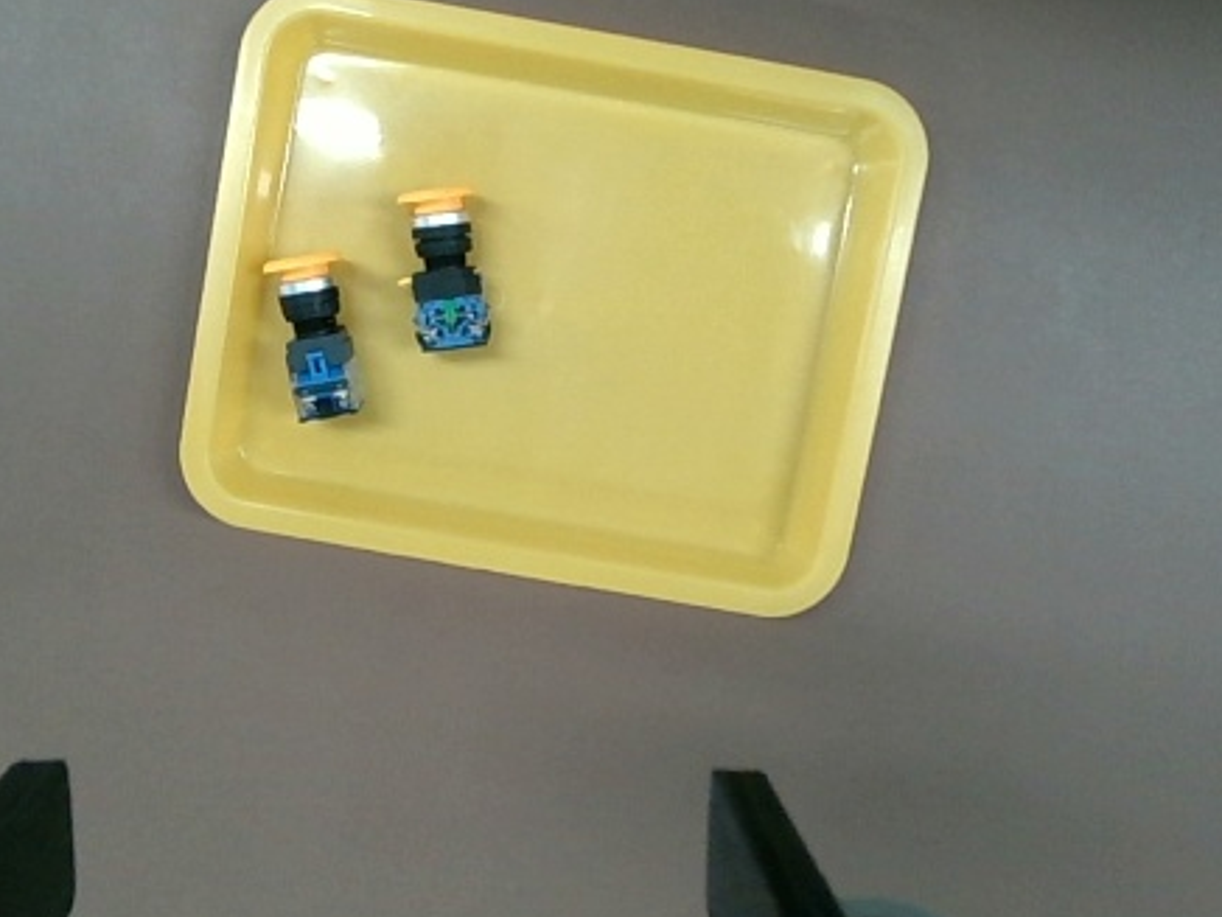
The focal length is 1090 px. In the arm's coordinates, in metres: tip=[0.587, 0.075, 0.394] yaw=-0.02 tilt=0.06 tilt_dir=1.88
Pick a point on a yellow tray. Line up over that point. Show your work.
Yellow tray: at (693, 217)
Going straight down, the gripper lands at: (460, 470)
Offset right in the picture ≈ 0.118 m
Offset up in the picture ≈ 0.128 m
Picture right, in the arm's axes = (cos(yaw), sin(yaw)) = (cos(-0.02), sin(-0.02)) = (1.000, -0.020)
Picture up, in the arm's axes = (-sin(yaw), cos(yaw)) = (0.020, 1.000)
Move = offset right × picture right + offset up × picture up = 0.118 × (1.000, -0.020) + 0.128 × (0.020, 1.000) = (0.121, 0.126) m
New position = tip + move = (0.587, 0.075) + (0.121, 0.126) = (0.708, 0.201) m
Length of the move = √(0.121² + 0.126²) = 0.175 m
Lined up to begin with (within 0.02 m)? 0.175 ≥ 0.02, so no
